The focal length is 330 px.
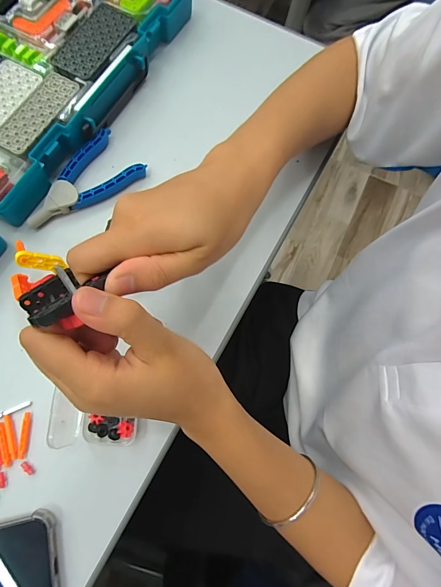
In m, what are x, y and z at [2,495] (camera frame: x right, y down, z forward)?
(-0.182, 0.168, 0.253)

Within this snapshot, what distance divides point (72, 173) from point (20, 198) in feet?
0.190

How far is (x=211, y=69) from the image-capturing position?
0.435m

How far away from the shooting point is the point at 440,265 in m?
0.230

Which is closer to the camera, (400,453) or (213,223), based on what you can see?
(213,223)

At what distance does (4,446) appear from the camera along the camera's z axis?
26.3 centimetres

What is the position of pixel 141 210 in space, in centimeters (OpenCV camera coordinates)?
(-4.5, -4.7, 18.2)

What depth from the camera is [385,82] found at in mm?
284

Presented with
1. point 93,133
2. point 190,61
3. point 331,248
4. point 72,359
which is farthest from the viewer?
point 331,248

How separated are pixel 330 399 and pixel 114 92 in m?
0.395

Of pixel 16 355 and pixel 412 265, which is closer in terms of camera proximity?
pixel 412 265

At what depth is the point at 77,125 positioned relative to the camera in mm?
327

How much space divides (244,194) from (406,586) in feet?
0.938

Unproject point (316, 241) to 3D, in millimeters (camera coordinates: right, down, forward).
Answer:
(300, -165, 1074)

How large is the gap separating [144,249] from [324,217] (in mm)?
1024

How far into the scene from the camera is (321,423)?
335 mm

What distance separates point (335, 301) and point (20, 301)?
31.6 cm

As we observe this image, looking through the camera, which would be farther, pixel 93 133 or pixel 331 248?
pixel 331 248

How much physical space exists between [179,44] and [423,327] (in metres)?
0.419

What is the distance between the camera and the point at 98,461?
0.921 ft

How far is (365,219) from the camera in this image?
3.650 feet

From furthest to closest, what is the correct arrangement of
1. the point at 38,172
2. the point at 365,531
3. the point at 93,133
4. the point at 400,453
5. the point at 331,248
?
the point at 331,248 > the point at 93,133 > the point at 38,172 > the point at 365,531 > the point at 400,453

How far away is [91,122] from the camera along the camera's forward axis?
1.097 feet
